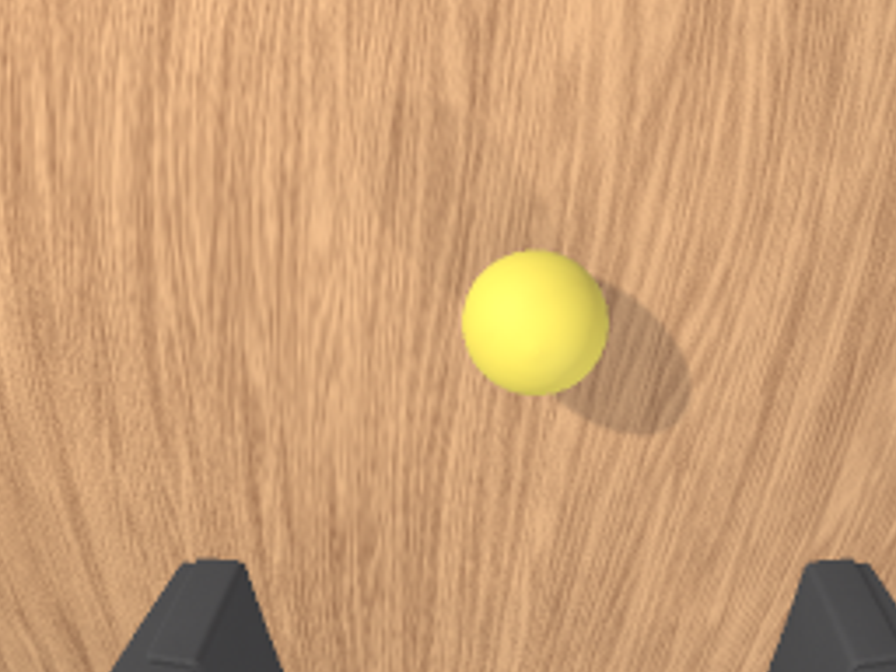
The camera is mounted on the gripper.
Measured left/right from the fingertips, point (316, 12) sits 3 inches left.
Measured in the wrist cam image, point (617, 666)'s vertical distance from the end effector's aim line is 10 inches down.
Seen from the wrist camera, point (316, 12) sits off the gripper axis vertically, at 4 inches up.
Projected onto the approach axis, the distance from the fingertips to the ball comes to 6 inches.
Counting only the direction the gripper points, point (260, 390) is ahead of the jaw tips by 8 inches.
In the photo, point (260, 390) is found to the left of the gripper.
To line up with point (617, 666), the gripper must shift right.
